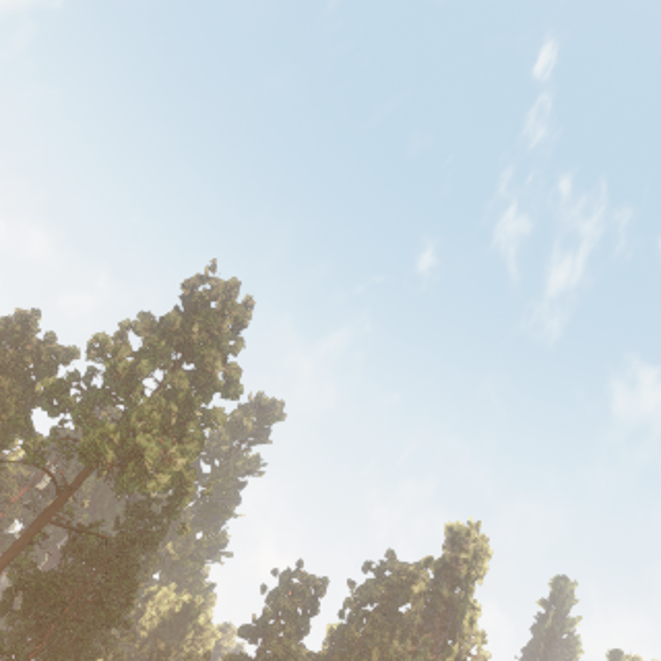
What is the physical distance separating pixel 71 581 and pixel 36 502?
22.4 m

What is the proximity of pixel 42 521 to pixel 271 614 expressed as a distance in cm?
2681

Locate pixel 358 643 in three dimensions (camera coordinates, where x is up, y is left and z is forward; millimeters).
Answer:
(-34991, -3596, 77609)

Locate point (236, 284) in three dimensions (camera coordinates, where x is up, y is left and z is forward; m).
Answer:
(5.67, 10.31, 75.91)

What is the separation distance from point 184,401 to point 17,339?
60.5ft

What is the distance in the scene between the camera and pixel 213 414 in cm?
6955

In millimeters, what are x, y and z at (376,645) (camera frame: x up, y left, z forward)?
(-34936, -5648, 76812)

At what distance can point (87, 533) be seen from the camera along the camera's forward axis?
61854 mm

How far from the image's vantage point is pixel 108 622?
209ft

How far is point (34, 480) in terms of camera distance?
3239 inches

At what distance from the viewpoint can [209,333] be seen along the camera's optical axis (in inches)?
2936

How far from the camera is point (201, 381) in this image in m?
70.6

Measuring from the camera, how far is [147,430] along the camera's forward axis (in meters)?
62.2

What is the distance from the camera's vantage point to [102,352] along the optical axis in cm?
6432

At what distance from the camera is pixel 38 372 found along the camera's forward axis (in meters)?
70.5
